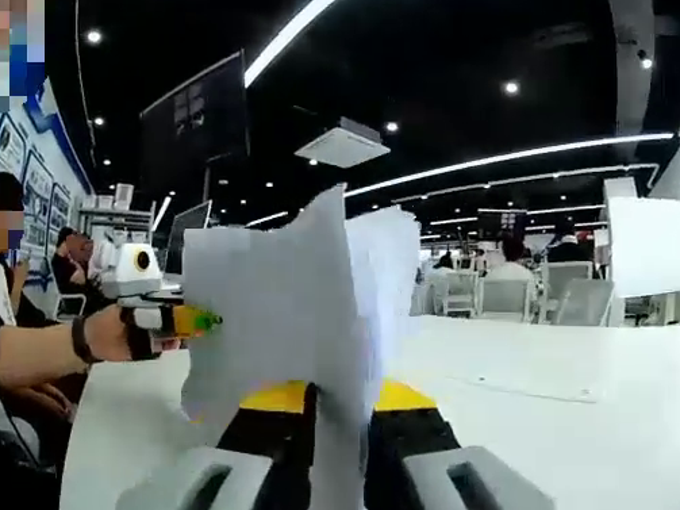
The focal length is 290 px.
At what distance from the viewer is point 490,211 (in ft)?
8.774

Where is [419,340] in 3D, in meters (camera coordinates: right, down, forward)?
(0.225, 0.240, 0.756)

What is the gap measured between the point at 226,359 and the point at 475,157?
183.76 inches

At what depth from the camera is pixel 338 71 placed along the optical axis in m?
2.440

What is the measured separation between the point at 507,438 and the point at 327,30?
2707mm

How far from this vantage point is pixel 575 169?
367.7 centimetres

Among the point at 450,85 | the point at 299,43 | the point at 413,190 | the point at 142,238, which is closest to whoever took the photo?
the point at 299,43

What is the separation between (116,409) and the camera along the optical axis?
0.844ft

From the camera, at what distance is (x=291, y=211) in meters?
5.944

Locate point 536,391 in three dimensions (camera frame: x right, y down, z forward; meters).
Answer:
(0.317, 0.220, 0.339)

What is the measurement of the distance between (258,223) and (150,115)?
5368 millimetres

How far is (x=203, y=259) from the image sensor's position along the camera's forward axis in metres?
0.263

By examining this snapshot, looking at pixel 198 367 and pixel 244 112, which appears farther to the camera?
pixel 244 112

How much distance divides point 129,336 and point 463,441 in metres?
0.424

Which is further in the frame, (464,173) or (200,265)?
(464,173)

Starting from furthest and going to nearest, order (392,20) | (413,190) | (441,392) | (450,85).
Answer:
(413,190)
(450,85)
(392,20)
(441,392)

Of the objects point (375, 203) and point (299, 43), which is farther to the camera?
point (375, 203)

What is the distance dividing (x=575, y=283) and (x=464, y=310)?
247.2cm

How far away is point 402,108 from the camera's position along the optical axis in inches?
119.94

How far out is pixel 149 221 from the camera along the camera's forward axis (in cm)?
382.3

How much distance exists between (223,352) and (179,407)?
18.1cm

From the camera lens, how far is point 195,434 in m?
0.256

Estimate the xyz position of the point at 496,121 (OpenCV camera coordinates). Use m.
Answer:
(2.040, -1.736, 2.995)
